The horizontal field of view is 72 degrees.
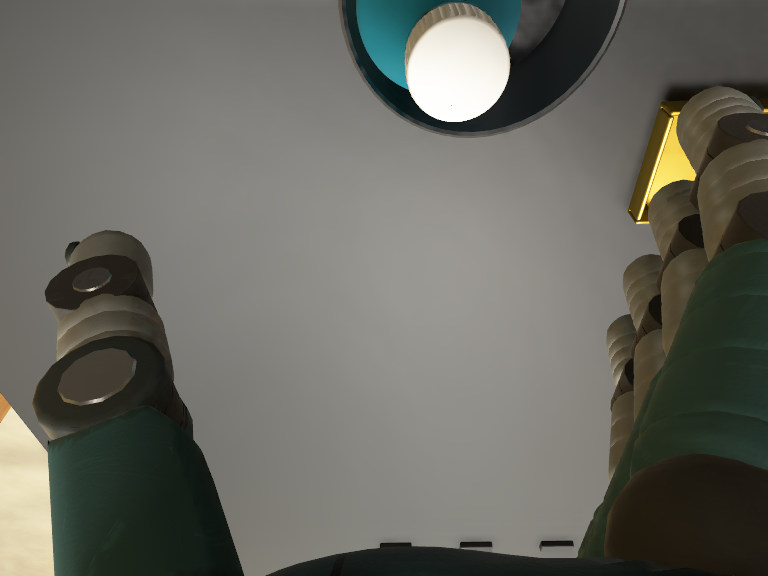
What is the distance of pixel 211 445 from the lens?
0.52 meters

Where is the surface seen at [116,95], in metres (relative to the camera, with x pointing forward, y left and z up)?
(0.299, 0.153, 0.110)

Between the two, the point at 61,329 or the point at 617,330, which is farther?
the point at 617,330

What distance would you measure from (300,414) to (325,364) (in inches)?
2.95

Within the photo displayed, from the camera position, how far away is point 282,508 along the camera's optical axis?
0.60m

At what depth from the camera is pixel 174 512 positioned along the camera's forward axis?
3.05 inches

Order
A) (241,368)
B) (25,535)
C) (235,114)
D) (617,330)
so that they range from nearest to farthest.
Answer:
(617,330)
(235,114)
(241,368)
(25,535)

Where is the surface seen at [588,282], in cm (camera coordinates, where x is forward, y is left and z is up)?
(38.5, -15.1, 0.4)

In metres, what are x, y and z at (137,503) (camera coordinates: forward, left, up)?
(0.077, 0.036, -0.032)

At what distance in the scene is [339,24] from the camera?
274mm

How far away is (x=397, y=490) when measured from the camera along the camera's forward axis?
1.889 feet

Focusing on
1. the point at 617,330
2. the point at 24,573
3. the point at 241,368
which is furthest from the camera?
the point at 24,573

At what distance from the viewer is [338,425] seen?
1.639 feet

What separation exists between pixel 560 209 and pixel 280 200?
0.18 metres

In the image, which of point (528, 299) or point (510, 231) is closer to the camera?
point (510, 231)

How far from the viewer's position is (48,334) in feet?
1.39

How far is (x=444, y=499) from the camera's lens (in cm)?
58.8

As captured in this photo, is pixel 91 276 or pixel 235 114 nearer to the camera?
pixel 91 276

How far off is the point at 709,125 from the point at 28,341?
48.6 centimetres

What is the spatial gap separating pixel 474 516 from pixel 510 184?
1.428 ft

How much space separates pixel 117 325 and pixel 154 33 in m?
0.23

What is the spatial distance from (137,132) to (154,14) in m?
0.07

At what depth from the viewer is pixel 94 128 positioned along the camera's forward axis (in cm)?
31.1
